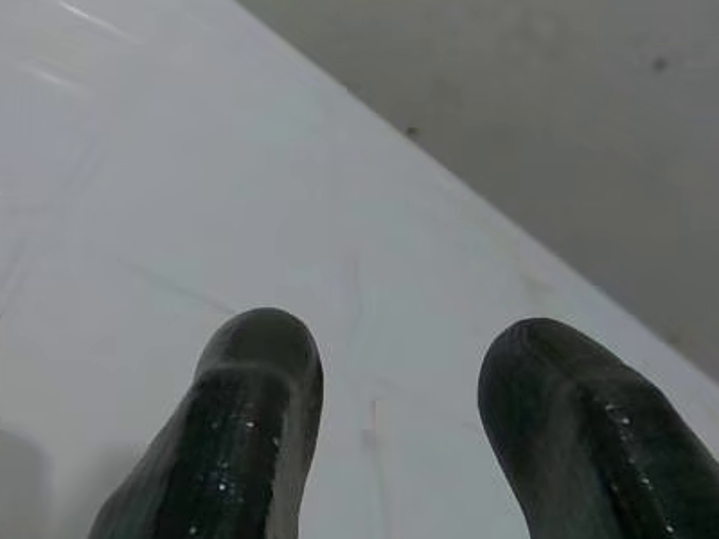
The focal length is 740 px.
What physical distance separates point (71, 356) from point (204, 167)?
15.1 centimetres

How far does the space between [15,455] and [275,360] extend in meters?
0.099

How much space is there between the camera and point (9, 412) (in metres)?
0.161

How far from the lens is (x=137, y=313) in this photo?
0.215m

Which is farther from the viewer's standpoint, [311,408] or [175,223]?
[175,223]

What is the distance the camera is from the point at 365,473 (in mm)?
201

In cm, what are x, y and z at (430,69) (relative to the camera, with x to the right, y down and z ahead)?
(8.1, -22.7, 83.1)

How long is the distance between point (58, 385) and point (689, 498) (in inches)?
5.97

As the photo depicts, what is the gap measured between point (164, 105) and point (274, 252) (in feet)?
0.401

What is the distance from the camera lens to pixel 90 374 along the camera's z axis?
0.603ft

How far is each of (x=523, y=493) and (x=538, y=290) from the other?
1.040 ft

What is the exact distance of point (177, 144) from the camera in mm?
327

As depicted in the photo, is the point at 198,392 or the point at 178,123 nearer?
the point at 198,392

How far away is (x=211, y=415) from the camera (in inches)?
2.75

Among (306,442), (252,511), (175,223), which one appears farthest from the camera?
(175,223)

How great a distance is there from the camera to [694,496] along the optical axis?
63mm

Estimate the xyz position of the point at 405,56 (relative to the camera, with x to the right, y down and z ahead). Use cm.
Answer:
(5.3, -24.3, 83.6)

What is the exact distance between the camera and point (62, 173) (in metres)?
0.260

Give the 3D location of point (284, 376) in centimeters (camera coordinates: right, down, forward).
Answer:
(-0.8, 1.2, 7.9)

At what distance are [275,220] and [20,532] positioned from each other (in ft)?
0.627

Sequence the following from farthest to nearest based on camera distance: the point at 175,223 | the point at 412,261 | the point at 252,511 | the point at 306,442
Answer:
the point at 412,261
the point at 175,223
the point at 306,442
the point at 252,511

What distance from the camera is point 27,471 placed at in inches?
5.90

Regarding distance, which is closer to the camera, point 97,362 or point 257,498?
point 257,498
